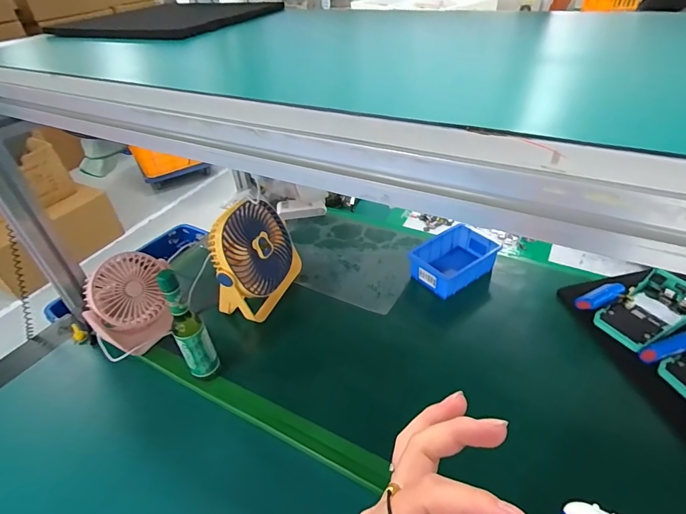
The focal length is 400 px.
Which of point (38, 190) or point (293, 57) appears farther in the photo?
point (38, 190)

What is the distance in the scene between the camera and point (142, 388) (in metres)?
0.628

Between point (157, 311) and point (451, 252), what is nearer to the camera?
point (157, 311)

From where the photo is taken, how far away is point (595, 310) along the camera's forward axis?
0.598 meters

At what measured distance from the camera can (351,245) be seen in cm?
80.9

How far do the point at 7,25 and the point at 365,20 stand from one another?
77.89 inches

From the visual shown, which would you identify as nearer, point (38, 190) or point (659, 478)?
point (659, 478)

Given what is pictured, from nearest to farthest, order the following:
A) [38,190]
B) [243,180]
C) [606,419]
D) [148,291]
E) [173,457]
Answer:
1. [606,419]
2. [148,291]
3. [173,457]
4. [243,180]
5. [38,190]

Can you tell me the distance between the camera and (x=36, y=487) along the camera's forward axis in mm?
590

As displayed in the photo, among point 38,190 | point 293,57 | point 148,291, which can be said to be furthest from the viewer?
point 38,190

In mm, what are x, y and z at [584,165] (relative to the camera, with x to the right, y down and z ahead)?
(123, -47, 203)

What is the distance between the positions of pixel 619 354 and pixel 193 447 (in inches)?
27.55

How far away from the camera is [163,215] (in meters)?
2.296

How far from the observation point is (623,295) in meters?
0.608

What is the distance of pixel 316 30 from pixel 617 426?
0.852 meters

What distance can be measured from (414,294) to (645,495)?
38.2 cm

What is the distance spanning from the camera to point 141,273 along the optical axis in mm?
610

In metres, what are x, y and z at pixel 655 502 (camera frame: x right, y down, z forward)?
(0.332, 0.262, 0.423)

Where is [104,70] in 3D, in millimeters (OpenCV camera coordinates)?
(-407, -319, 677)

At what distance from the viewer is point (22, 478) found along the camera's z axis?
578mm

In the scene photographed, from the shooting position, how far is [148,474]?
67.5cm

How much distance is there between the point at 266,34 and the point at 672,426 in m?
0.908

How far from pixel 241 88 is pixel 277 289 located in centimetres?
46.0
